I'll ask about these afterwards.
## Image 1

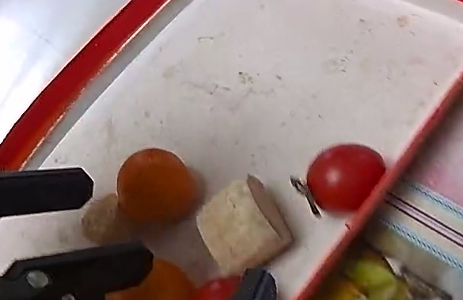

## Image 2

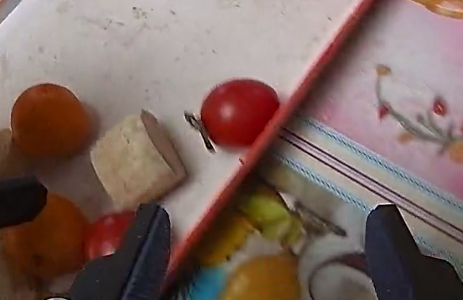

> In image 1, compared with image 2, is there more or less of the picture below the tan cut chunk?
less
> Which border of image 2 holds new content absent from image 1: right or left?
right
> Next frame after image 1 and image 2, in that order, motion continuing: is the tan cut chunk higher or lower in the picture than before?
higher
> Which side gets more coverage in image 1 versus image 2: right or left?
left
